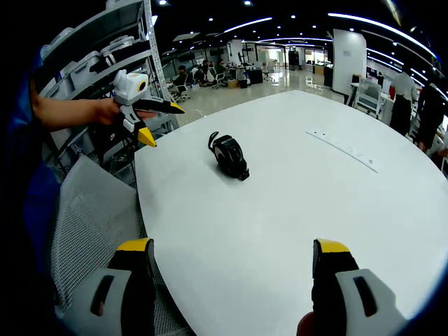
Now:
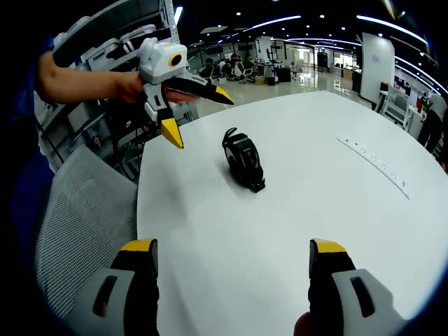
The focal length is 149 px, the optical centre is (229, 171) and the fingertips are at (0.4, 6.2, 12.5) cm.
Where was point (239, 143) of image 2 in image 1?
[225, 142]
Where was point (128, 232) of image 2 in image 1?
[135, 232]
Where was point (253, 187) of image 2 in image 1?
[240, 176]
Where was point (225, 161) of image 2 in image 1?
[213, 160]
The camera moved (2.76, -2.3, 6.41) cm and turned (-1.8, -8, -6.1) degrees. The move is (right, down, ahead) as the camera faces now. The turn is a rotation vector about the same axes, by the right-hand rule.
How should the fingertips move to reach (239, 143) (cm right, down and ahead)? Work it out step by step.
Match in image 1: (225, 142)
Lens distortion: too large to triangulate
Depth by eye ≈ 26.2 cm
Right of the camera ≈ 1.7 cm
Down from the camera ≈ -5.1 cm
Offset = (right, down, depth) - fingertips = (1.7, -5.1, 26.2) - (0.4, 6.2, 12.5) = (1.3, -11.3, 13.7) cm
Between the fingers? no
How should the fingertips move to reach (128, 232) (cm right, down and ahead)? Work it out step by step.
Match in image 1: (135, 232)
Lens distortion: too large to triangulate
Depth by eye ≈ 25.0 cm
Right of the camera ≈ -22.2 cm
Down from the camera ≈ 13.3 cm
Offset = (right, down, depth) - fingertips = (-22.2, 13.3, 25.0) - (0.4, 6.2, 12.5) = (-22.6, 7.1, 12.5) cm
Between the fingers? no
